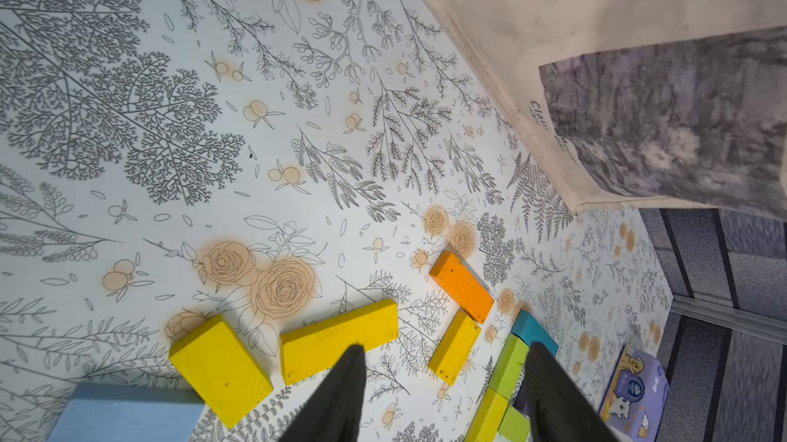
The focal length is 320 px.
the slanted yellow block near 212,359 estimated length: 62 millimetres.
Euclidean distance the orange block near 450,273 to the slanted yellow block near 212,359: 192 millimetres.
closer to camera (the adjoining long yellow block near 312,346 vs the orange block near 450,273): The adjoining long yellow block.
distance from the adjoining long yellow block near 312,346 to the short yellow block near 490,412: 232 millimetres.
